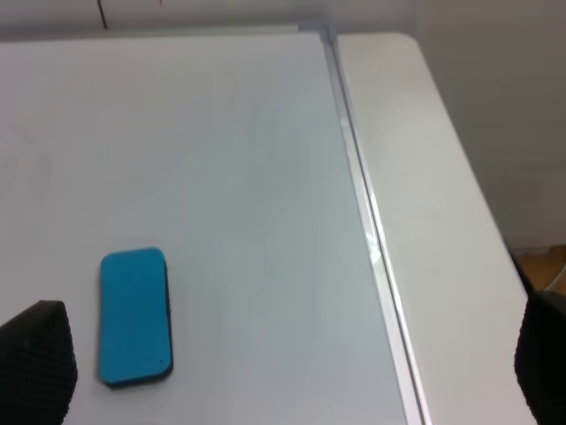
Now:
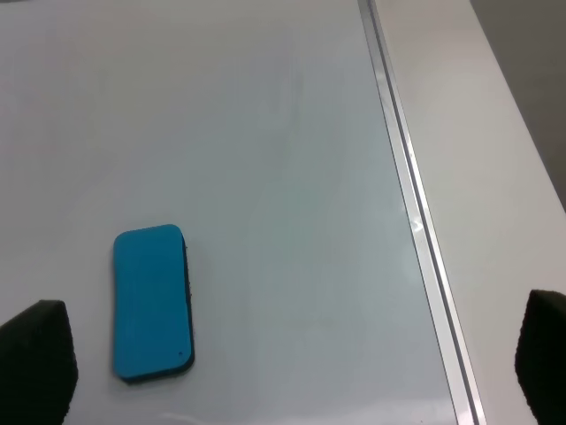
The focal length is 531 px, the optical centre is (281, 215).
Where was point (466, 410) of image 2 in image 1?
[413, 415]
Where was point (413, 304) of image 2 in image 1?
[369, 322]
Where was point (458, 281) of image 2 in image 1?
[409, 303]
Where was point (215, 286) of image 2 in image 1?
[193, 303]
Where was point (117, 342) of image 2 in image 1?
[103, 350]
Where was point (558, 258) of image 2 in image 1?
[494, 285]
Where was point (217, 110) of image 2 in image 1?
[199, 146]
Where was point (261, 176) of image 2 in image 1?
[237, 206]
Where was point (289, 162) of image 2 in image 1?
[263, 195]
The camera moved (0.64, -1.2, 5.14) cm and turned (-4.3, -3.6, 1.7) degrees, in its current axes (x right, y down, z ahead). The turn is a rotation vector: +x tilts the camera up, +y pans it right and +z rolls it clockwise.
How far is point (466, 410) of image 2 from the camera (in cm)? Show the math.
Match in image 1: (413, 415)
Lens distortion: small
Corrected for the turn = (413, 415) rotated by (4.3, 3.6, -1.7) degrees = (451, 369)
Disparity in y = 369 - 410 = -41 px
Pixels from centre = 369 - 215 = 154 px
Depth = (focal length * move down - pixels from centre * move ahead) / disparity = (531 * (-1.2) - 154 * 5.14) / (-41) = (-637.2 - 791.56) / (-41) = -1428.76 / (-41) = 34.8 cm
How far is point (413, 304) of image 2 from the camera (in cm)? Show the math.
Match in image 1: (369, 322)
Lens distortion: small
Corrected for the turn = (369, 322) rotated by (4.3, 3.6, -1.7) degrees = (405, 279)
Disparity in y = 279 - 304 = -25 px
Pixels from centre = 279 - 215 = 64 px
Depth = (focal length * move down - pixels from centre * move ahead) / disparity = (531 * (-1.2) - 64 * 5.14) / (-25) = (-637.2 - 328.96) / (-25) = -966.16 / (-25) = 38.6 cm
